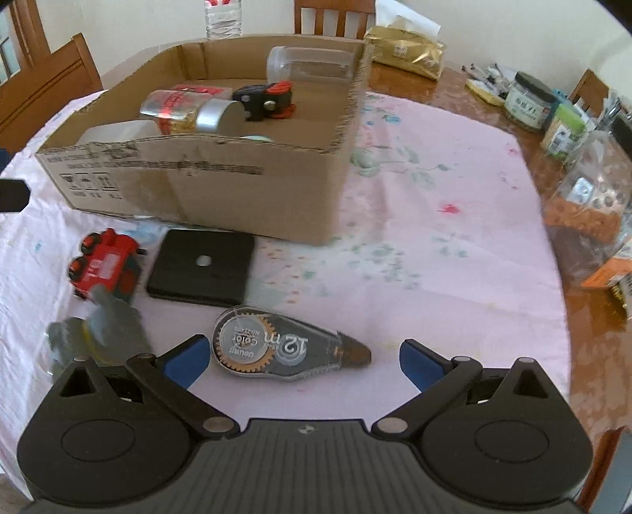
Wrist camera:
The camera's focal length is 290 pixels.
Question: What's the depth of point (470, 213) in this frame?
Answer: 8.4 inches

Question: How far away from the viewer does point (405, 247) sit?
Answer: 7.6 inches

Question: Straight-line distance, point (491, 439) to the red toy train @ (105, 264)?
Answer: 8.0 inches

Question: Is point (491, 439) more in the foreground than the cardboard box @ (205, 189)?
Answer: yes

Question: Find the depth of the correction tape dispenser @ (277, 348).
Answer: 5.9 inches

